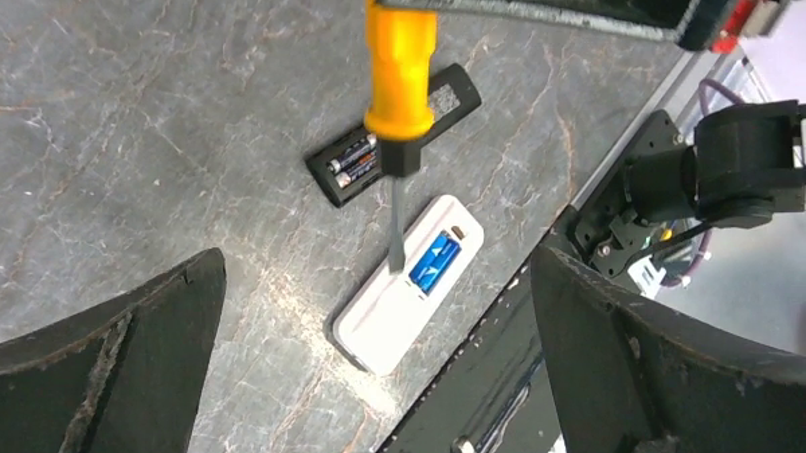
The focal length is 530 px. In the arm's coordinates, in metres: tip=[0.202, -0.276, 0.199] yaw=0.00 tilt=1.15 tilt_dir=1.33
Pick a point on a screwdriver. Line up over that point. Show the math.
Screwdriver: at (400, 35)
Where the gripper would land: (233, 291)
Offset right in the image ≈ -0.010 m (measured parallel to the ground, though from here the point appears right of the landing spot)
Offset up in the image ≈ 0.051 m
Image right, in the arm's axes = (cos(yaw), sin(yaw)) = (cos(0.00), sin(0.00)) = (1.000, 0.000)
Image up, in the arm's axes = (-sin(yaw), cos(yaw)) = (0.000, 1.000)
Move = offset right · image right + offset up · image up = -0.010 · (1.000, 0.000) + 0.051 · (0.000, 1.000) = (-0.010, 0.051) m
Target = tip + move = (0.202, -0.276) + (-0.010, 0.051) = (0.192, -0.225) m
Length of the move = √((-0.010)² + 0.051²) = 0.052 m
Lined up before moving (within 0.02 m)? 0.052 ≥ 0.02, so no
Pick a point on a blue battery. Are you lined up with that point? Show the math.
Blue battery: at (439, 254)
Where the gripper would land: (233, 291)
Offset right in the image ≈ 0.136 m
Offset up in the image ≈ 0.026 m
Image right, in the arm's axes = (cos(yaw), sin(yaw)) = (cos(0.00), sin(0.00)) = (1.000, 0.000)
Image up, in the arm's axes = (-sin(yaw), cos(yaw)) = (0.000, 1.000)
Move = offset right · image right + offset up · image up = 0.136 · (1.000, 0.000) + 0.026 · (0.000, 1.000) = (0.136, 0.026) m
Target = tip + move = (0.202, -0.276) + (0.136, 0.026) = (0.338, -0.250) m
Length of the move = √(0.136² + 0.026²) = 0.138 m
Lined up (within 0.02 m)? 0.138 ≥ 0.02, so no
